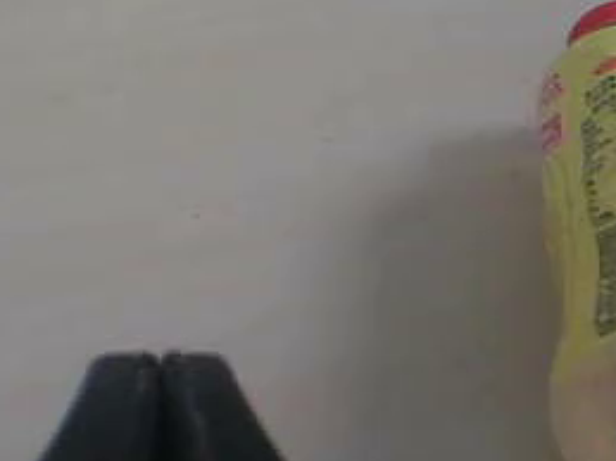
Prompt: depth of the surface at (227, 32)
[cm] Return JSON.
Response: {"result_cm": 57.9}

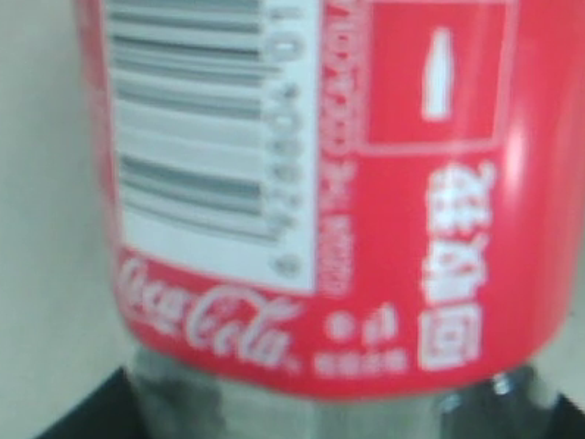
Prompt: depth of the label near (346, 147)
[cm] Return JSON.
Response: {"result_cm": 6.4}

